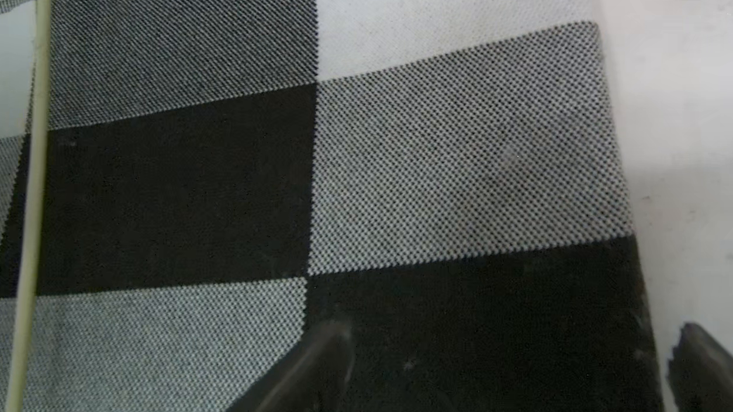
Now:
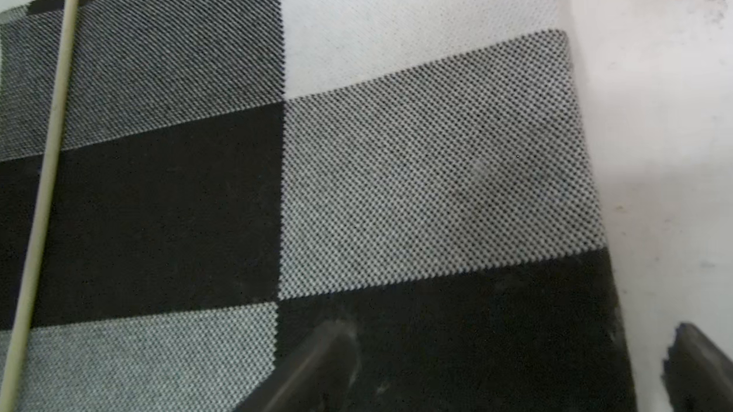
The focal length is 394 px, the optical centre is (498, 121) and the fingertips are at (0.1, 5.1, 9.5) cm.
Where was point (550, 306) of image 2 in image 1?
[578, 290]
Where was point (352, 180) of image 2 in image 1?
[383, 162]
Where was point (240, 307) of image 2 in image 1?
[269, 281]
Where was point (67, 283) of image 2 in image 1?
[98, 252]
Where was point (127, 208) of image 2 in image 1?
[159, 181]
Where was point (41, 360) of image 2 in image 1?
[72, 326]
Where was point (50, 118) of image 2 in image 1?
[83, 92]
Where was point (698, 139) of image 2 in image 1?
[725, 134]
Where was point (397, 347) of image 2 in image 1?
[425, 324]
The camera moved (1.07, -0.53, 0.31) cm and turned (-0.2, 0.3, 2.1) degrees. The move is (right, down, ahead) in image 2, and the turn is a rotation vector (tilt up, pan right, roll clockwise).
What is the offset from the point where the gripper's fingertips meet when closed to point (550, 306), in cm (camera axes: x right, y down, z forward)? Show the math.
In image 1: (578, 290)
Lens distortion: small
Without the rotation = (578, 290) rotated by (0.2, -0.3, -2.1) degrees = (582, 285)
Shift in x = 582 − 550 = 32 px
Pixels from centre = 582 − 498 = 84 px
Depth = (focal length × move right − pixels from centre × move ahead) ÷ shift = (394 × 1.07 − 84 × 0.31) ÷ 32 = (421.58 − 26.04) ÷ 32 = 395.54 ÷ 32 = 12.4 cm
Right of the camera ≈ 1.6 cm
Down from the camera ≈ 5.4 cm
From the fingertips = (right, down, depth) − fingertips = (1.6, 5.4, 12.4) − (0.1, 5.1, 9.5) = (1.5, 0.3, 2.9) cm
Would the fingertips close on that exact spot? no
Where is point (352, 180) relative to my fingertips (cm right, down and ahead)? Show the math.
In image 1: (383, 162)
Lens distortion: small
Without the rotation = (383, 162) rotated by (0.2, -0.3, -2.1) degrees = (382, 165)
Shift in x = 382 − 352 = 30 px
Pixels from centre = 382 − 498 = -116 px
Depth = (focal length × move right − pixels from centre × move ahead) ÷ shift = (394 × 1.07 − (-116) × 0.31) ÷ 30 = (421.58 − (-35.96)) ÷ 30 = 457.54 ÷ 30 = 15.3 cm
Right of the camera = (x − centre x) × depth ÷ focal length = (352 − 498) × 15.3 ÷ 394 = -5.7 cm
Down from the camera = (y − centre y) × depth ÷ focal length = (180 − 121) × 15.3 ÷ 394 = 2.3 cm
From the fingertips = (right, down, depth) − fingertips = (-5.7, 2.3, 15.3) − (0.1, 5.1, 9.5) = (-5.8, -2.8, 5.8) cm
Would the fingertips close on that exact spot? no
